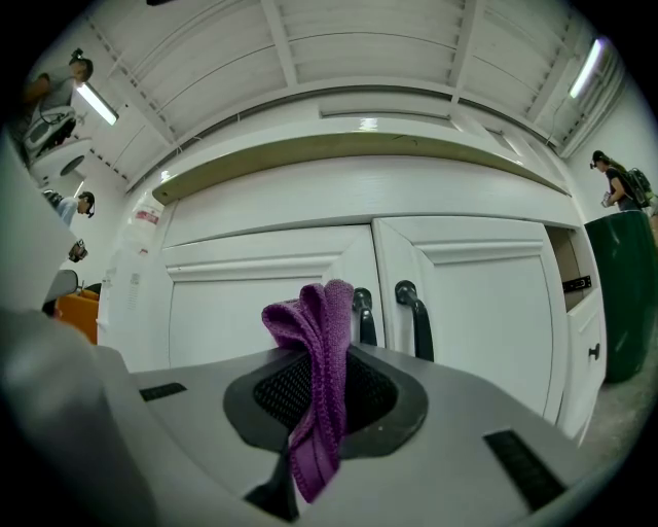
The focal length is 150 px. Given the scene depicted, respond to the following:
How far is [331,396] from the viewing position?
0.077 m

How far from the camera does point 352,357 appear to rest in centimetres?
8.4

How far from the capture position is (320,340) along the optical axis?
0.091 metres

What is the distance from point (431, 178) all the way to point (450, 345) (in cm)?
17.1

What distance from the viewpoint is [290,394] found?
70 millimetres

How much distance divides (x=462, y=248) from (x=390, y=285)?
83 mm

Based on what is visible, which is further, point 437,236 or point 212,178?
point 212,178

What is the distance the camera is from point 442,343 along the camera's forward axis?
0.337 feet

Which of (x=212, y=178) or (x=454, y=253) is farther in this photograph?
(x=212, y=178)

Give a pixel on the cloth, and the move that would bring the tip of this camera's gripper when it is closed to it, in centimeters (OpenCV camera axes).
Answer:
(320,341), offset (0.1, -0.6, -1.6)

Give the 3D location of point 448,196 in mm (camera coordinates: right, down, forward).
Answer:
(129, -75, 138)

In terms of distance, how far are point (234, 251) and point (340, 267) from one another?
0.107 m

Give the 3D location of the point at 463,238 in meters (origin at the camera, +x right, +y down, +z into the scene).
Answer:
(0.128, -0.026, 0.123)

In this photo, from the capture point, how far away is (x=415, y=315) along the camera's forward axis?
92 millimetres

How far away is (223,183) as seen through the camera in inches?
6.98

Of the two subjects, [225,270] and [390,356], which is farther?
[225,270]

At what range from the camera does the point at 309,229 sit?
141 millimetres

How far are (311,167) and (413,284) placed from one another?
6.52 inches
